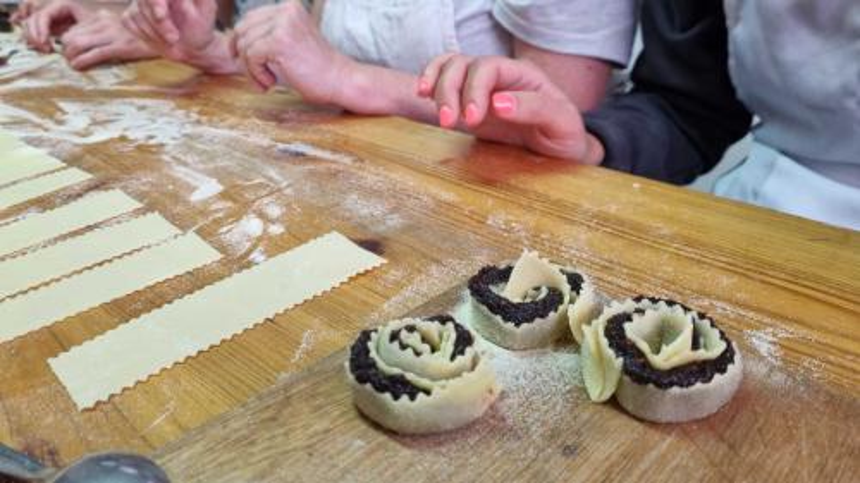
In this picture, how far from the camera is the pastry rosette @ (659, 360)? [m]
0.494 m.

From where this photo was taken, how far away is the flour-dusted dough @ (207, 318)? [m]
0.555 m.

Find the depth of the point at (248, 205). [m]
0.675 m.

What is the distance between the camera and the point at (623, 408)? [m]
0.496 m.

